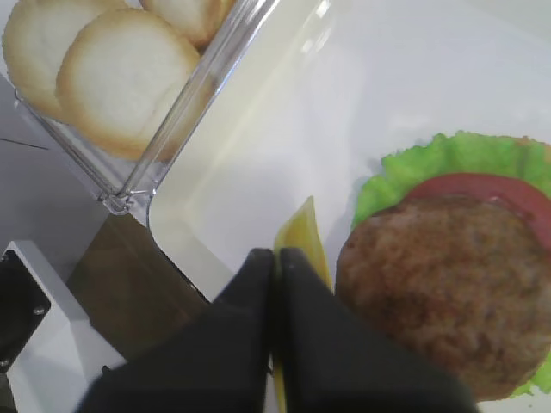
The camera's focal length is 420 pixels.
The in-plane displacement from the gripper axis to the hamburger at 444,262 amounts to 7.2 centimeters to the right and 2.6 centimeters down.
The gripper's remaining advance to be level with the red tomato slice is 6.1 centimeters.
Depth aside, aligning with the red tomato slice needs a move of 9.9 centimeters to the right and 0.2 centimeters up.
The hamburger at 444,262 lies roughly 9.3 centimeters from the fingertips.
